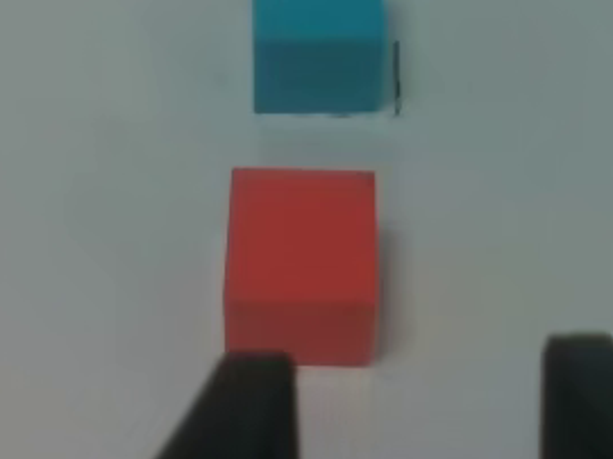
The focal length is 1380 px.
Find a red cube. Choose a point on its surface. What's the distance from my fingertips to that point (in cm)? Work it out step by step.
Where the fingertips would meet: pixel (389, 407), depth ≈ 12.0 cm
Red cube: pixel (303, 260), depth ≈ 36.7 cm
Forward = object depth − fingertip depth = 36.7 − 12.0 = 24.7 cm
Right of the fingertips ≈ -1.8 cm
Down from the fingertips ≈ 2.2 cm
Distance = √(forward² + right² + down²) = √(24.7² + (-1.8)² + 2.2²) = 24.9 cm
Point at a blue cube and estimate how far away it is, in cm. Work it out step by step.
Position in the image: (314, 21)
Opposite edges: (253, 26), (389, 26)
Size in the image = 389 − 253 = 136 px
True size ≈ 4.1 cm
Distance from the camera = focal length × true size ÷ size in the image = 1380 × 4.1 ÷ 136 = 41.6 cm
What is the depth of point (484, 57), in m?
0.46
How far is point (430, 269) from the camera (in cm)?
40.8
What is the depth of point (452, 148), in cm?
43.5
